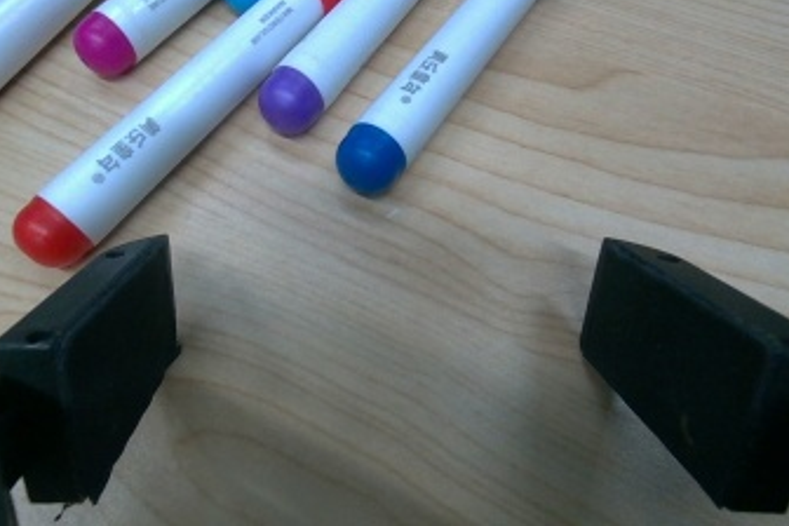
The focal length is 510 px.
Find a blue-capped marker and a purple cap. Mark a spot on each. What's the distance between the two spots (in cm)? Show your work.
Blue-capped marker: at (388, 135), depth ≈ 10.7 cm
Purple cap: at (292, 104), depth ≈ 11.5 cm
Gap in the image plane ≈ 2.2 cm
Depth gap = 11.5 - 10.7 = 0.8 cm
Distance = √(gap in the image plane² + depth gap²) = √(2.2² + 0.8²) = 2.3 cm
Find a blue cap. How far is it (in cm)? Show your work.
Pixel: (372, 160)
Opposite edges: (345, 136), (393, 184)
Apparent span = √((393 - 345)² + (184 - 136)²) = 68 px
Actual span ≈ 1.5 cm
Distance = focal length × actual span / apparent span = 510 × 1.5 / 68 = 11.2 cm
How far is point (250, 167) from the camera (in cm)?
12.1
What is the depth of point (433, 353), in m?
0.100
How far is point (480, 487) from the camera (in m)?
0.089
